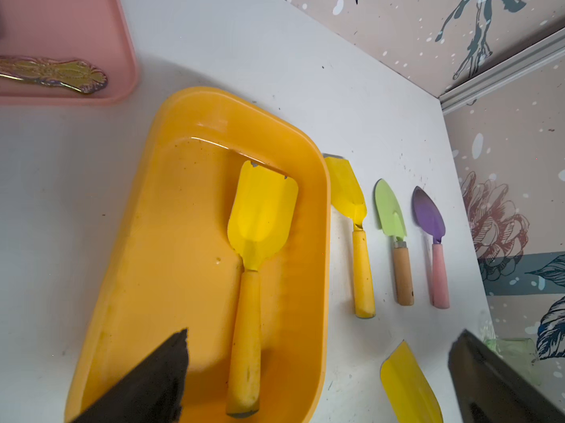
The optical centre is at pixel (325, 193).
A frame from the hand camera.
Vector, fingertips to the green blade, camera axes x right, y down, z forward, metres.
(0.108, -0.018, 0.340)
